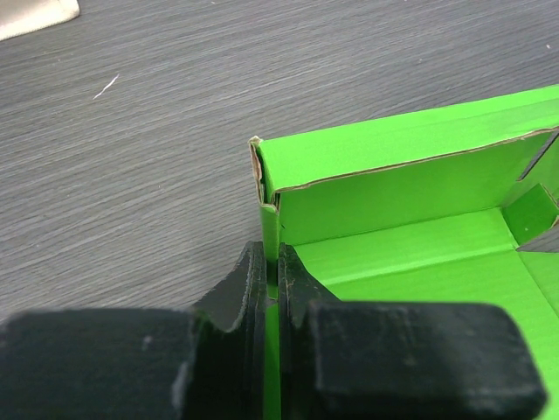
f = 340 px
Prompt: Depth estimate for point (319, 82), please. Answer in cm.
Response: 22.8

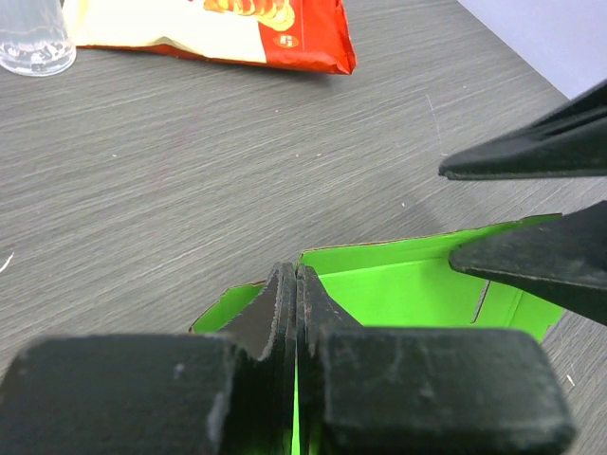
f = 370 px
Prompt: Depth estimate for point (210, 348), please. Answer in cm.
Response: 3.3

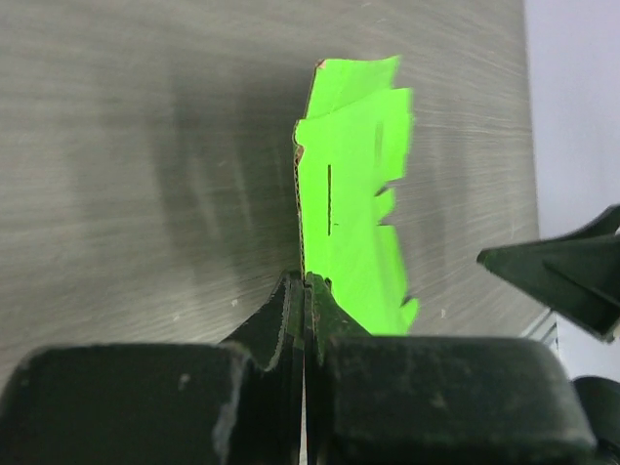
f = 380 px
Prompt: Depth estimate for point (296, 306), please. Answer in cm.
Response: 10.5

